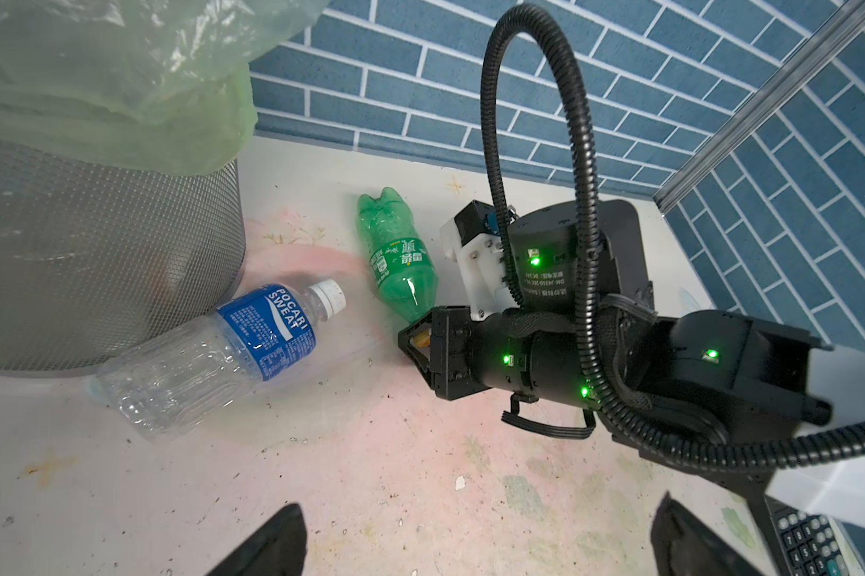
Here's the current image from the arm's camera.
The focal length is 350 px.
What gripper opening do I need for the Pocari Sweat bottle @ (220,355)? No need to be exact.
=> It measures about 6 centimetres.
